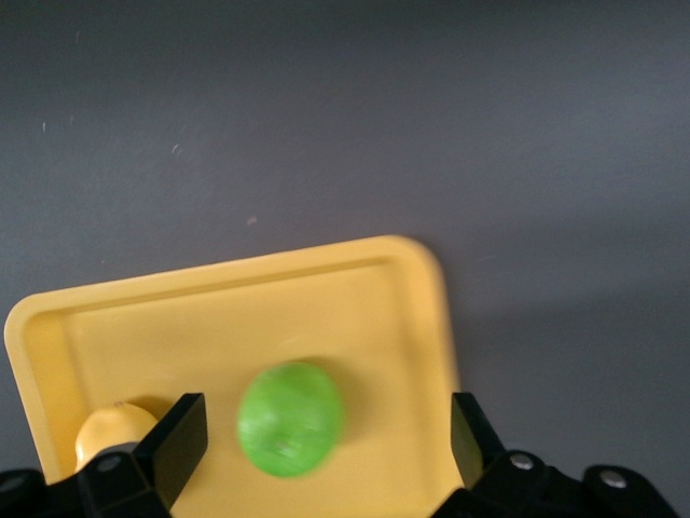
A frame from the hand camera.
In this photo, of the apple and the tray, the one closer to the camera is the apple.
